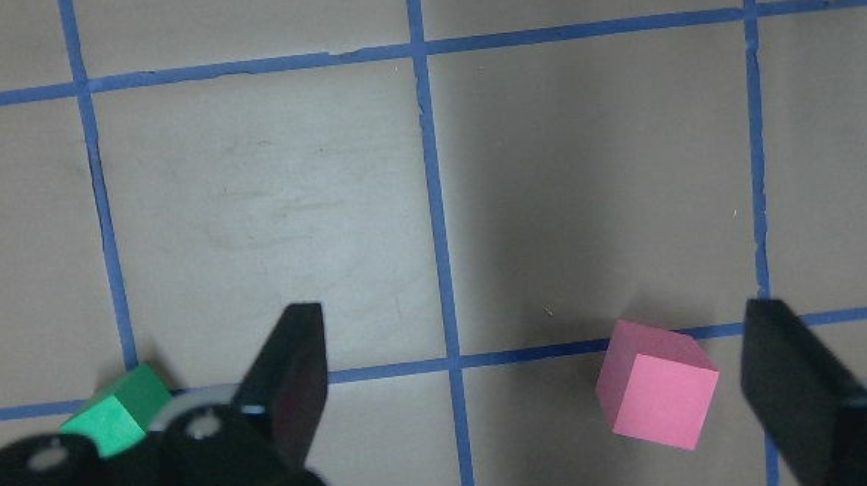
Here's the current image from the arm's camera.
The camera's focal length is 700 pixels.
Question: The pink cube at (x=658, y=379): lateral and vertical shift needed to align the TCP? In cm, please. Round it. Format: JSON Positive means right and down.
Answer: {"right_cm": 10, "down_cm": 18}

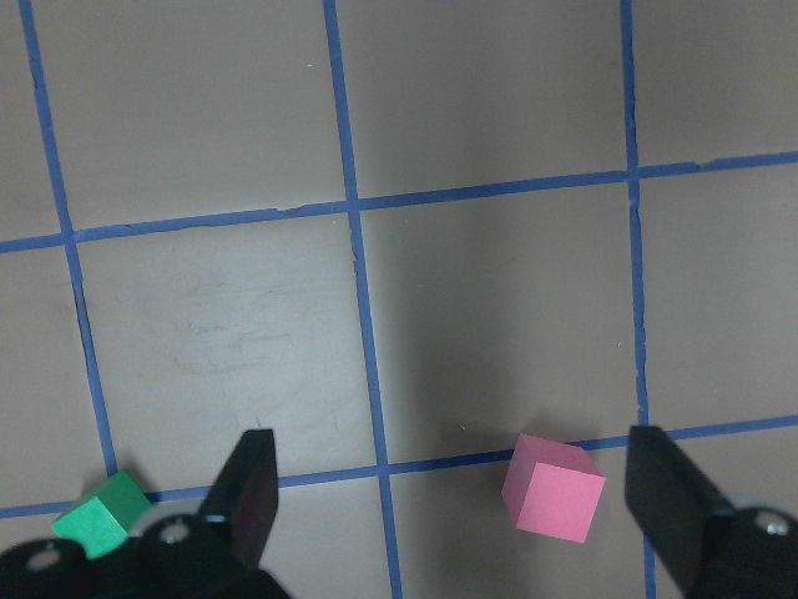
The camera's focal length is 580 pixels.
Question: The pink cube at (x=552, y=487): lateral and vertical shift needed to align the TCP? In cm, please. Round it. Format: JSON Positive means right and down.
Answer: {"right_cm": 10, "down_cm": 18}

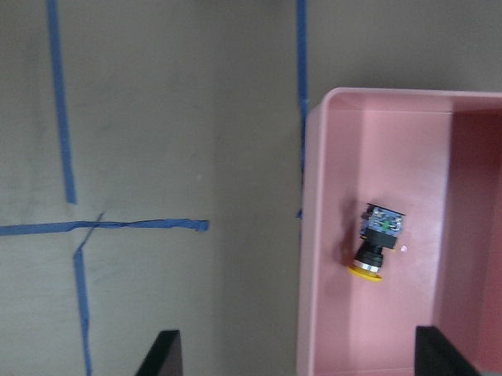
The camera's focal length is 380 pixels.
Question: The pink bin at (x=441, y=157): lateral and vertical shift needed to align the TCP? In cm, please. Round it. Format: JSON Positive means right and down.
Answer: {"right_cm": 17, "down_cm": -7}

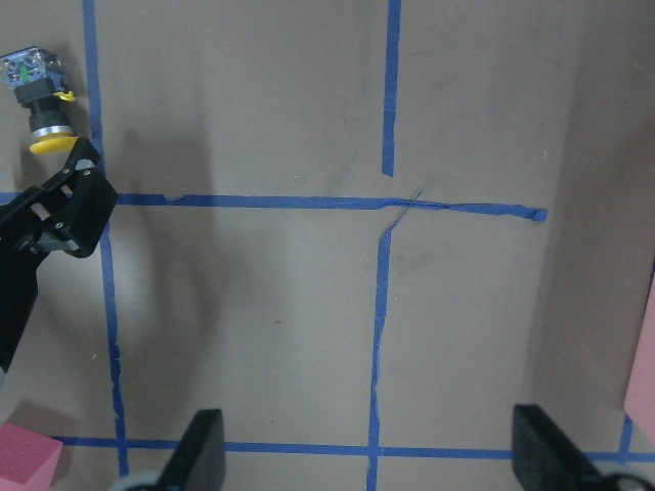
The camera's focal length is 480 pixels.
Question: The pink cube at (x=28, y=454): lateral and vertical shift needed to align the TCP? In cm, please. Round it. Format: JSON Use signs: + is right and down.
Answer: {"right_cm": -29, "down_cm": 16}

